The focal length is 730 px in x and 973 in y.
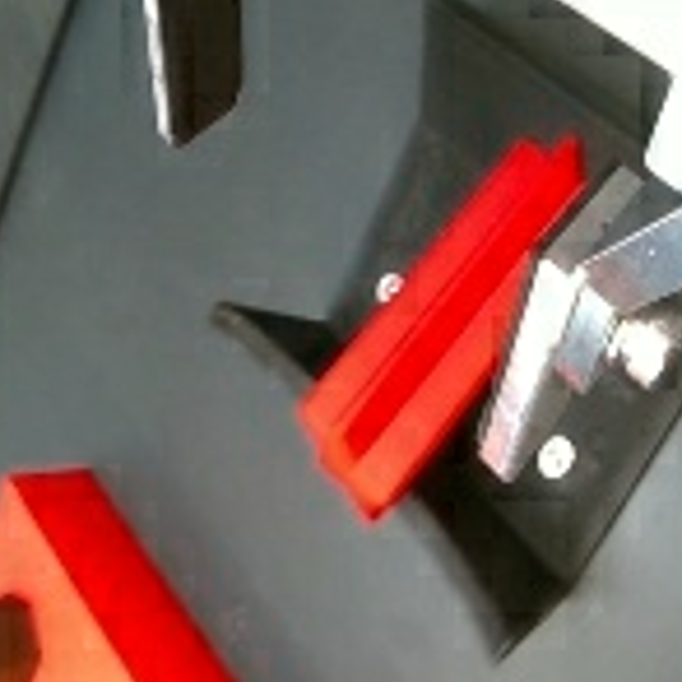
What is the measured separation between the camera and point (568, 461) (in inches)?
9.48

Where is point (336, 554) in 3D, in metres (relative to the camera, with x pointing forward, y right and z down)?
(0.295, -0.002, 0.066)

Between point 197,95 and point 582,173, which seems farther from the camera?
point 582,173

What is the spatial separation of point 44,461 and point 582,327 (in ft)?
1.130

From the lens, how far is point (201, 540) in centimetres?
33.0

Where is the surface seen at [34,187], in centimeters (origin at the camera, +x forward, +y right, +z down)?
(39.9, -17.1, -6.4)

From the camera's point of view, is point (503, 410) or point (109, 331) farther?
point (109, 331)

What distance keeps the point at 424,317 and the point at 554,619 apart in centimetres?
10.0

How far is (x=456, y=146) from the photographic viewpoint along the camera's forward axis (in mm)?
271

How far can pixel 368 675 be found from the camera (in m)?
0.285

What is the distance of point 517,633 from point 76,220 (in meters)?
0.286

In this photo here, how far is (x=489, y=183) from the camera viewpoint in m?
0.235

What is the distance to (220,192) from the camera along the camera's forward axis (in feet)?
1.094

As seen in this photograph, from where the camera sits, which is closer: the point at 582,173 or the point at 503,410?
the point at 503,410

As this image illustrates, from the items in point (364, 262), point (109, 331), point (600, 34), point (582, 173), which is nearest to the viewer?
point (582, 173)

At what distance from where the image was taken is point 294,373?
9.38 inches

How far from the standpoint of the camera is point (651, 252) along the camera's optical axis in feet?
0.322

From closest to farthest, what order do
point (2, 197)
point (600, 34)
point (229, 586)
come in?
point (600, 34) < point (229, 586) < point (2, 197)

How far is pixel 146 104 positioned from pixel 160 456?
131 mm

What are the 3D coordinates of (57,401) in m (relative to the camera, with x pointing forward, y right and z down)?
(0.383, -0.153, 0.024)

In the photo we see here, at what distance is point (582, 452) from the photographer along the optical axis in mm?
245

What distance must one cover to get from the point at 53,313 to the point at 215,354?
11.5 centimetres
